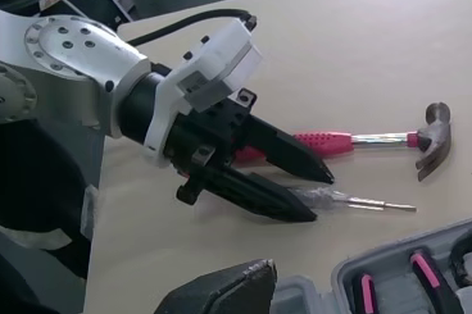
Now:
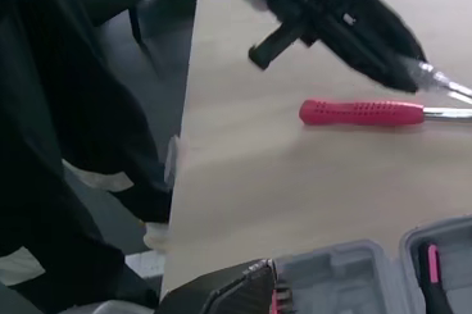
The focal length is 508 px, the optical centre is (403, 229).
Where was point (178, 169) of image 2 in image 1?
[96, 221]
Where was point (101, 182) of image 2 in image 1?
[35, 241]
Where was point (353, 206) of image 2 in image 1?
[284, 243]
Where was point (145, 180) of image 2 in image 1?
[82, 235]
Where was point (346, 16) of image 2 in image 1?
moved
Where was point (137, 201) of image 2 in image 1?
[77, 259]
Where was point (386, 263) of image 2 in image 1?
[319, 299]
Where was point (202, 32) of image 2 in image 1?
hidden
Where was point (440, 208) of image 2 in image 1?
[374, 235]
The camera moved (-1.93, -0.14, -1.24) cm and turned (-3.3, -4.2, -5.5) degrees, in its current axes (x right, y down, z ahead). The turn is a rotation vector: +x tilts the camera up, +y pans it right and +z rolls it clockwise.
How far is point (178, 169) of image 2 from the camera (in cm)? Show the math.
In image 1: (96, 221)
Lens distortion: too large to triangulate
Depth ≈ 41.1 cm
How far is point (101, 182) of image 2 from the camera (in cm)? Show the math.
In image 1: (35, 241)
Lens distortion: too large to triangulate
Depth ≈ 101.9 cm
